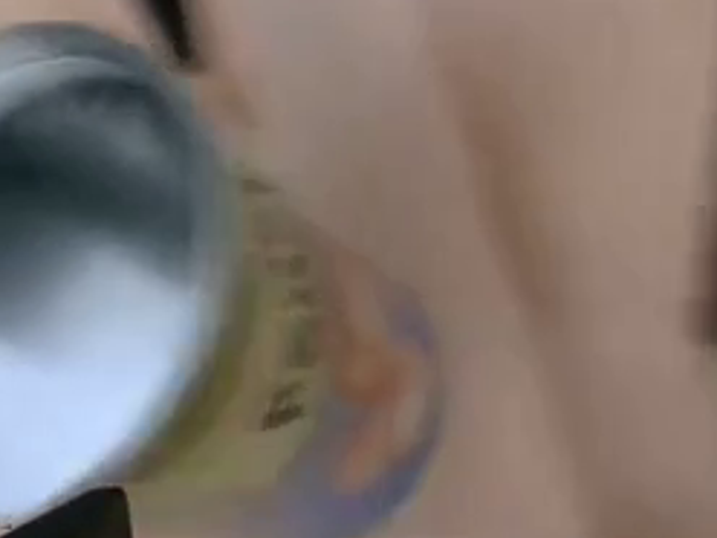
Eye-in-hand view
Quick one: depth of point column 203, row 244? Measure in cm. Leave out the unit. 10.9
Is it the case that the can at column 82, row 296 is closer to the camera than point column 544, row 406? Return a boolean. true
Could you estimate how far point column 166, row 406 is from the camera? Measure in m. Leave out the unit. 0.105
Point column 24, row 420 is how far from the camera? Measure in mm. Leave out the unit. 109
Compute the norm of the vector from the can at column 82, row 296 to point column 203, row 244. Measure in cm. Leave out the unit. 1.6
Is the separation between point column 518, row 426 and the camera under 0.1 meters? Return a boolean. false
